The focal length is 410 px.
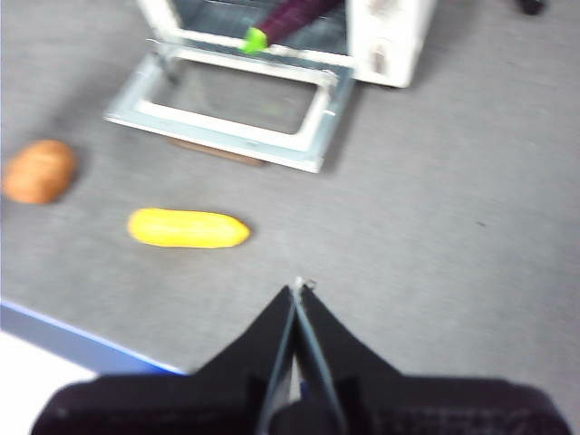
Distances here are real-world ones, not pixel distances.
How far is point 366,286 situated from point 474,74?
0.33 m

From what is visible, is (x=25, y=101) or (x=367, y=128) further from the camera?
(x=25, y=101)

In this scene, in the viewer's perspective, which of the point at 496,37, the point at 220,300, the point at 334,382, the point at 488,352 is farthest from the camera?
the point at 496,37

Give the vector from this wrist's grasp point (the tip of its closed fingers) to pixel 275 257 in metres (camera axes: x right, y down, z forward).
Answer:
(-0.026, 0.023, 0.339)

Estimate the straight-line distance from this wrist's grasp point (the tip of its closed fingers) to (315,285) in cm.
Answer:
31.9

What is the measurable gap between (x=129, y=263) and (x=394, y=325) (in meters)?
0.32

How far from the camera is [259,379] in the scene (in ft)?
0.23

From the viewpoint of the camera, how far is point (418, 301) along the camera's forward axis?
1.411 feet

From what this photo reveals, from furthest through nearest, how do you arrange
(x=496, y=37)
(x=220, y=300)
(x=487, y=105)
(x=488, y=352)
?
(x=496, y=37) → (x=487, y=105) → (x=220, y=300) → (x=488, y=352)

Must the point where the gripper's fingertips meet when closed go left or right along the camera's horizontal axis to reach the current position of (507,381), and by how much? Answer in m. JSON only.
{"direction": "right", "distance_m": 0.030}

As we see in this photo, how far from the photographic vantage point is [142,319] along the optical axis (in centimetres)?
45.9

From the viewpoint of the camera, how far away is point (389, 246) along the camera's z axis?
1.512 feet

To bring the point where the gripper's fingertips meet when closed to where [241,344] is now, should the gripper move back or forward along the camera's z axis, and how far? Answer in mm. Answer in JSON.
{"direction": "back", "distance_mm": 43}

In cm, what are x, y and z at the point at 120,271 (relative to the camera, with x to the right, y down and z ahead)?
(-21.1, 6.6, 48.8)

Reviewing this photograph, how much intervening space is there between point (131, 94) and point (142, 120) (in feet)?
0.18

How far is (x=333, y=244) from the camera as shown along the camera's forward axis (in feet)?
1.55

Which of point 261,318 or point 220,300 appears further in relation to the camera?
point 220,300

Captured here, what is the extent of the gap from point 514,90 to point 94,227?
0.57 m

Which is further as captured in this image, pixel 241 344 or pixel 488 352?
pixel 488 352

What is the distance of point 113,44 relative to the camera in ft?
2.20

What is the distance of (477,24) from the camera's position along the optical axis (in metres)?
0.59

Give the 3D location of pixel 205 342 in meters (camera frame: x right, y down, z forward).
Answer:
(-0.099, 0.135, 0.440)

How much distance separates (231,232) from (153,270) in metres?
0.11

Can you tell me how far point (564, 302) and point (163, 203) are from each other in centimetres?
46.5

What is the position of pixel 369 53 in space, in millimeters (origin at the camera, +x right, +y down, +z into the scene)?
(86, -195, 491)

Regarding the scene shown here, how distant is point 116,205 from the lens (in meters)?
0.53

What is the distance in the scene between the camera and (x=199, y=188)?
528 mm
